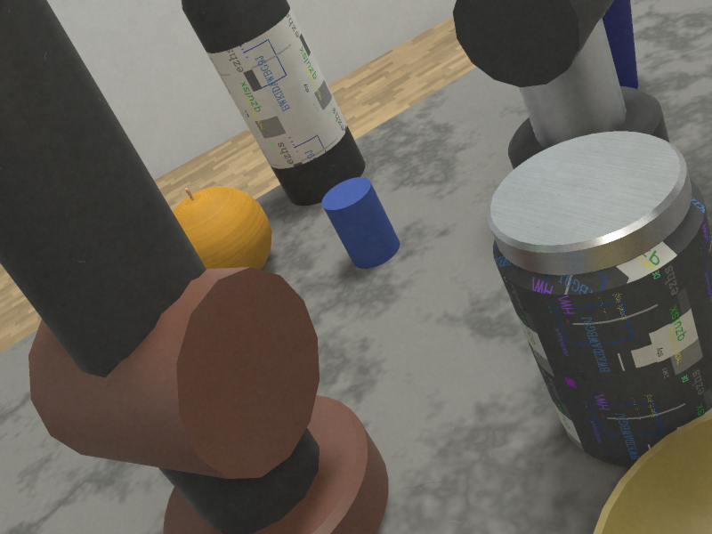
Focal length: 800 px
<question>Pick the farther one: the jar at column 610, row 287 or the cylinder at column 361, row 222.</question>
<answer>the cylinder</answer>
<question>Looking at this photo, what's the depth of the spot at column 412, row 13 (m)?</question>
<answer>2.818m</answer>
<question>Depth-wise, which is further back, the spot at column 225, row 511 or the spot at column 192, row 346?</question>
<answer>the spot at column 225, row 511</answer>
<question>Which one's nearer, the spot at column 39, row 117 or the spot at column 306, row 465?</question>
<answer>the spot at column 39, row 117</answer>
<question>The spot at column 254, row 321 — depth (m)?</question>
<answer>0.338m</answer>
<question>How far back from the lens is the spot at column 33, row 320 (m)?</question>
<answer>2.352m</answer>
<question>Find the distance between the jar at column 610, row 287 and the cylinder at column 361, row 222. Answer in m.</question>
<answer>0.279m</answer>
